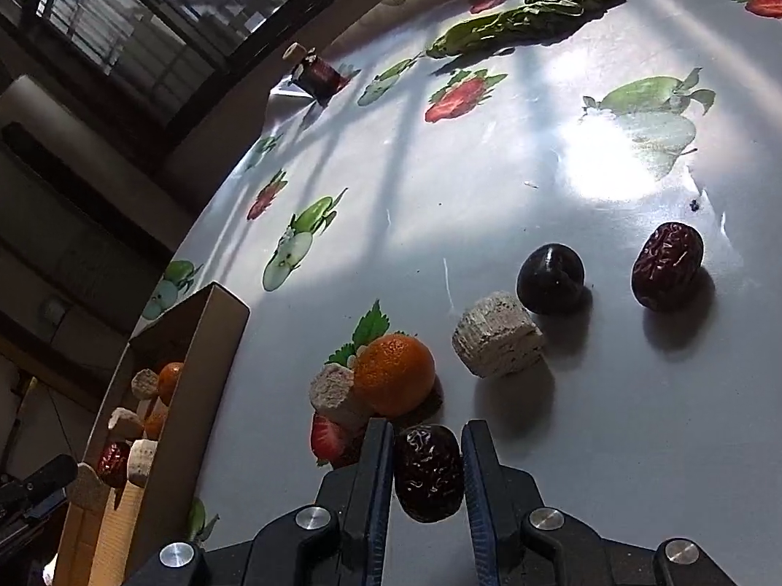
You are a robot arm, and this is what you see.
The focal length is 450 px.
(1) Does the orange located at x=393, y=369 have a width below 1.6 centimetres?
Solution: no
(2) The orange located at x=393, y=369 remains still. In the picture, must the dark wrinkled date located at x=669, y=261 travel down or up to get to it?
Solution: down
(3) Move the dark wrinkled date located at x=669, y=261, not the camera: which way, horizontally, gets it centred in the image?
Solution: left
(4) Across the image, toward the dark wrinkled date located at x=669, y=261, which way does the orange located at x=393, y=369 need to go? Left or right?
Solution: right
